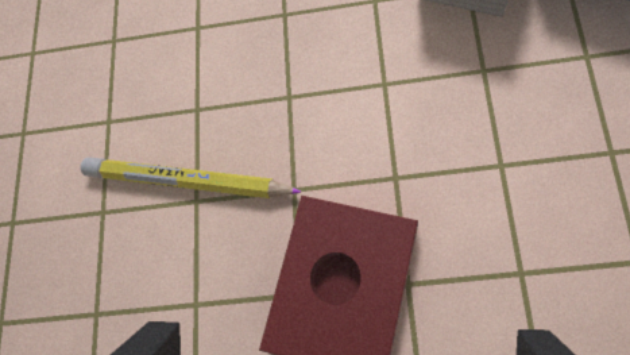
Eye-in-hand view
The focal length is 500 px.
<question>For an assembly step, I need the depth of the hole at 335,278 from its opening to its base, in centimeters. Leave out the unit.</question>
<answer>0.9</answer>
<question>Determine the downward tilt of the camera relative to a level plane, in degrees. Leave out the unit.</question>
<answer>71</answer>
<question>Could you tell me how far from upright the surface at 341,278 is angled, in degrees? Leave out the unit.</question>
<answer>90</answer>
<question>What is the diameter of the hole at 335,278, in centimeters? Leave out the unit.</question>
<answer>2.0</answer>
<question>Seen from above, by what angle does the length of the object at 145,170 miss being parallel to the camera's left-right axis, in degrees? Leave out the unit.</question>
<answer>10</answer>
